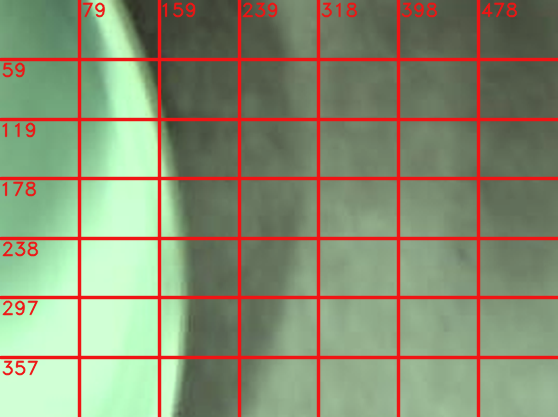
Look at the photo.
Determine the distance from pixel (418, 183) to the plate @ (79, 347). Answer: roughly 7.5 cm
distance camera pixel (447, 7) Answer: roughly 15.3 cm
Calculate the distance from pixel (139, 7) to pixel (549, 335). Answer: roughly 9.2 cm
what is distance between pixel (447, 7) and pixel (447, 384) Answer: roughly 6.3 cm
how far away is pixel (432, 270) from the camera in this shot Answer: roughly 16.0 cm
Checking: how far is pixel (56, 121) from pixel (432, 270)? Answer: roughly 7.7 cm
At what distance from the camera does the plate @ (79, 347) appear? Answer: roughly 18.4 cm
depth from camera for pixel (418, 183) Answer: roughly 15.8 cm
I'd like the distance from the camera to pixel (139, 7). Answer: roughly 17.1 cm
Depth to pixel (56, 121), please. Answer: roughly 18.0 cm
